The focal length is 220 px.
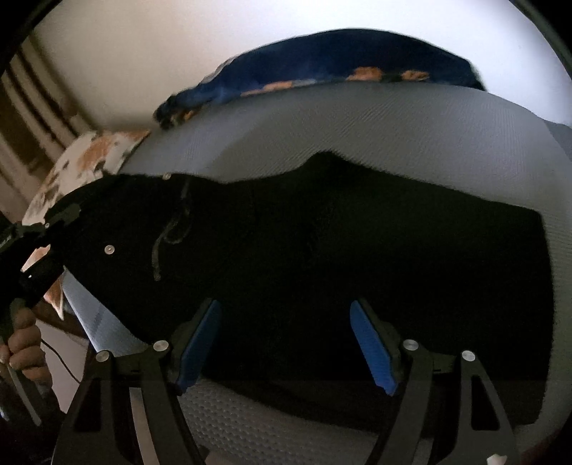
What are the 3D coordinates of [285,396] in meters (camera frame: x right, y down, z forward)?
(0.000, 0.110, 0.131)

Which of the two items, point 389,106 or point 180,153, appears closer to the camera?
point 389,106

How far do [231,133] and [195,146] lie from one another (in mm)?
85

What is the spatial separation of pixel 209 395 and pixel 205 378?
0.015 metres

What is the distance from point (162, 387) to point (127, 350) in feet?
0.724

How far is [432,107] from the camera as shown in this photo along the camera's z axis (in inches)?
9.80

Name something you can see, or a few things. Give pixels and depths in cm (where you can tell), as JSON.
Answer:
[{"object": "grey mesh-textured mattress", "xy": [375, 122]}, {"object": "floral pillow", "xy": [89, 157]}, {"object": "navy flowered blanket", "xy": [322, 68], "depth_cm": 33.2}]

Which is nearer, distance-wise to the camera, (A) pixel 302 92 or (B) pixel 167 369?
(B) pixel 167 369

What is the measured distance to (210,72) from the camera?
1.517 ft

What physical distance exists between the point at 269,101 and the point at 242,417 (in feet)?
1.645

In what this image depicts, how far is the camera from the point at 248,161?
291 mm

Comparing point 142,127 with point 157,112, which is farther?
point 142,127

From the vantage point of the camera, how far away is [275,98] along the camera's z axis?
389 mm

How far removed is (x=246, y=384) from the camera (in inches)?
5.59

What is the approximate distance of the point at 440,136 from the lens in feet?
0.704

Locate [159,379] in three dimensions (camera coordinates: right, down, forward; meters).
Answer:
(-0.041, 0.045, 0.054)

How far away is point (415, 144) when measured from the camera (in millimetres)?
220

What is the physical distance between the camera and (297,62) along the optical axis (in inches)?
13.17
